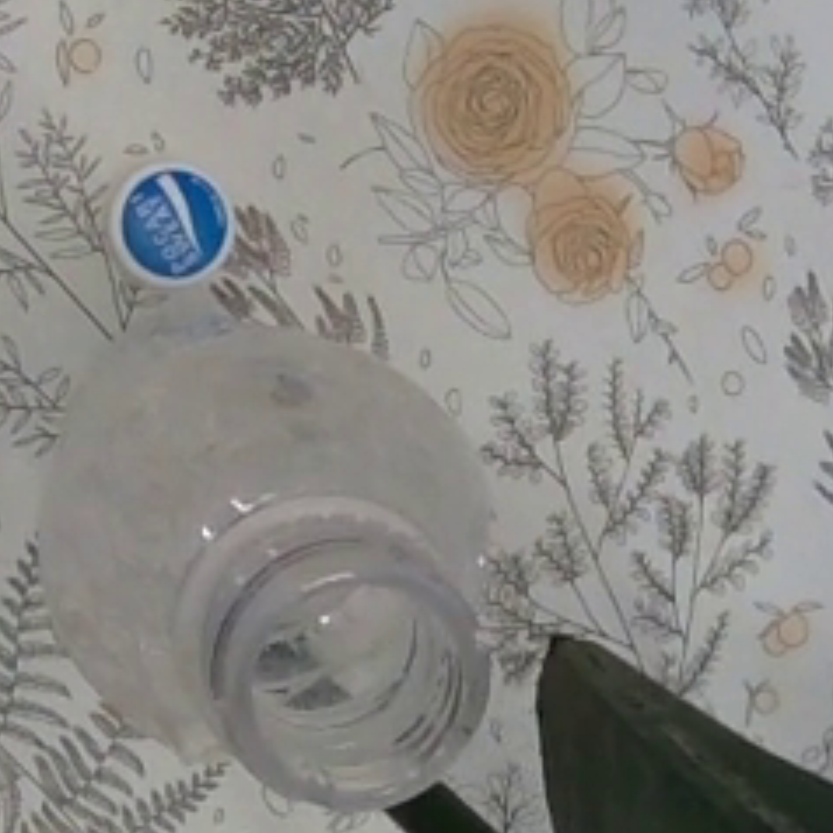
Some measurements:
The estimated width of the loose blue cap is 0.027 metres.
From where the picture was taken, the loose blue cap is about 0.315 metres away.
